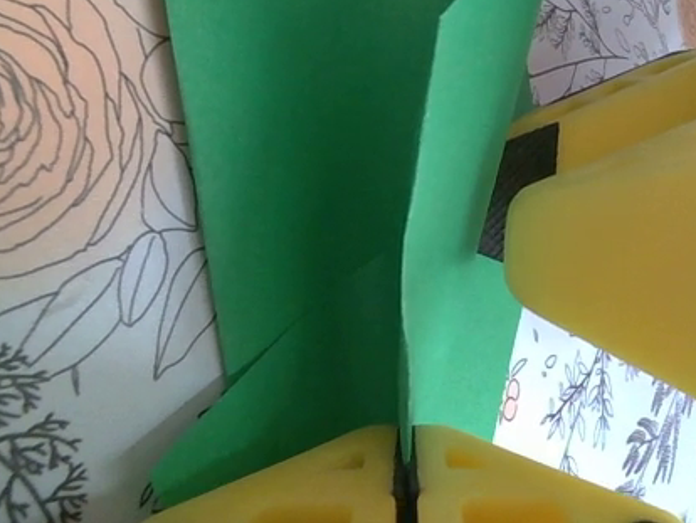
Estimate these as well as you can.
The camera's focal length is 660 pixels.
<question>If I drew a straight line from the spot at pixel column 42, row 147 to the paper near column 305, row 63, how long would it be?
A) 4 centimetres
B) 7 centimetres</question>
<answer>A</answer>
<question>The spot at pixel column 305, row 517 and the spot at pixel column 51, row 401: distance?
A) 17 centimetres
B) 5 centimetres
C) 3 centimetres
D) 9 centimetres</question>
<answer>C</answer>
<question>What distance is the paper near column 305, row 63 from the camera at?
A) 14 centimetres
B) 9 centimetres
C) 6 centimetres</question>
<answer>B</answer>
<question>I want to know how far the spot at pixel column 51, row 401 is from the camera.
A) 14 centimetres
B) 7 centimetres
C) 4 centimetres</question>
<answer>B</answer>
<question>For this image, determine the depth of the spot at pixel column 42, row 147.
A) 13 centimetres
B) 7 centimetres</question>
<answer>B</answer>
